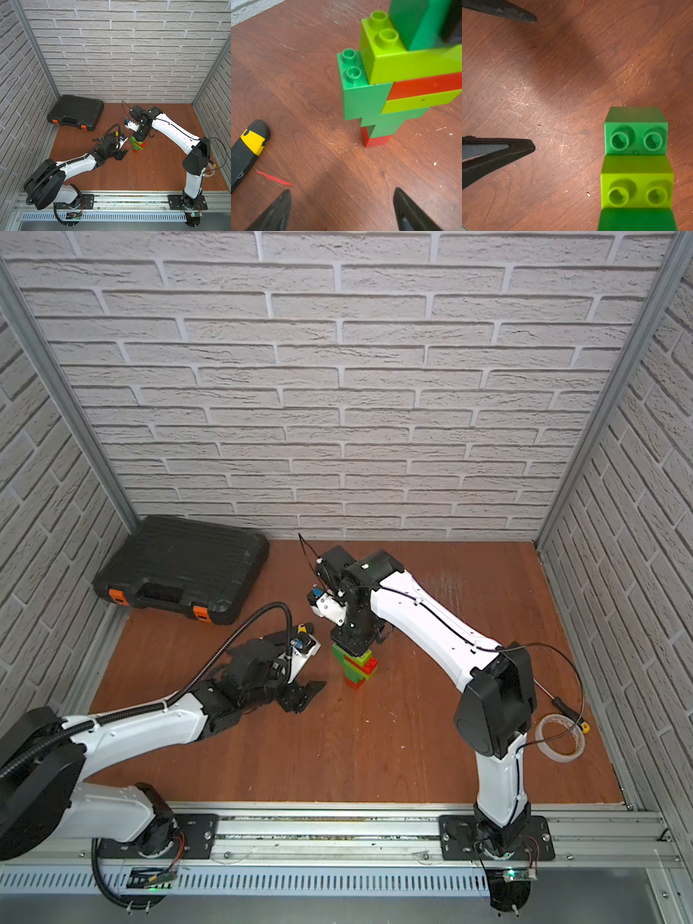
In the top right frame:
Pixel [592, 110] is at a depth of 24 cm.
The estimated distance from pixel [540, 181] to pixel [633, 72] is 17 cm.
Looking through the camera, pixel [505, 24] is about 24 cm away.
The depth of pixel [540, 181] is 28 cm.
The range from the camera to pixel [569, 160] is 26 cm.
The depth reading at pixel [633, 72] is 22 cm.
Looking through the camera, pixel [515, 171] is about 28 cm away.
